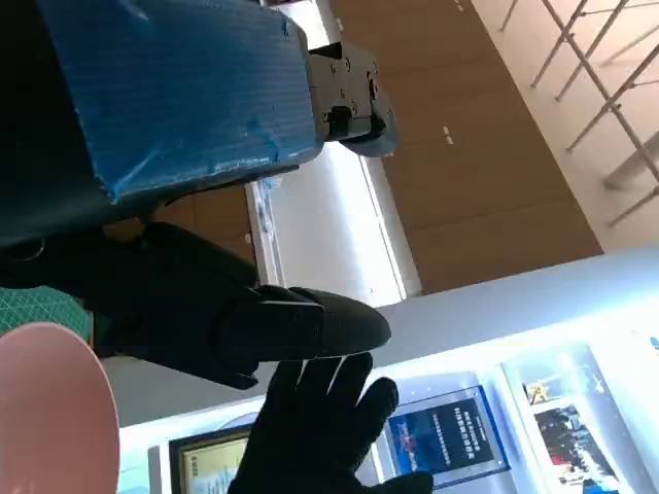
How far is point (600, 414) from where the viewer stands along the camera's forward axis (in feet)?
3.686

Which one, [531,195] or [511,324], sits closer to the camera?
[511,324]

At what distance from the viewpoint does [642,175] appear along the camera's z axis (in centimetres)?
250.2

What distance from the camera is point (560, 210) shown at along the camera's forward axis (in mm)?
1941

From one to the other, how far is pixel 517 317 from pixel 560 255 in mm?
1005

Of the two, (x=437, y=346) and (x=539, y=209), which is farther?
(x=539, y=209)

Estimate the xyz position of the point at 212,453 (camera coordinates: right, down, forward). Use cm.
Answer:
(-29.8, 52.6, 103.3)

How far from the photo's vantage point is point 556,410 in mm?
1118

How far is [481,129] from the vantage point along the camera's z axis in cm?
210.4

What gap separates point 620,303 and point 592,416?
1.090 ft

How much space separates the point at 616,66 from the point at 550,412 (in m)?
2.691

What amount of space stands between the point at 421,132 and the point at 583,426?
148.1 centimetres

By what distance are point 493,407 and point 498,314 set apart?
30.4 centimetres

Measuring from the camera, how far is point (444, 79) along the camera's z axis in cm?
223.0

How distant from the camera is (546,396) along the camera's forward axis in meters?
1.130

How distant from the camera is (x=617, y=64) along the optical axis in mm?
2719

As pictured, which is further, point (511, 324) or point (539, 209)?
point (539, 209)

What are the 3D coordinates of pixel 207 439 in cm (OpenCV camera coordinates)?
(-31.4, 49.6, 104.4)

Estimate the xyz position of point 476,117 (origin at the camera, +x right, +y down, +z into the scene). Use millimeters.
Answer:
(786, -700, 2134)

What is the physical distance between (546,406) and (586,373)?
0.553ft

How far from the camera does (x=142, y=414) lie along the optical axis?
949 millimetres
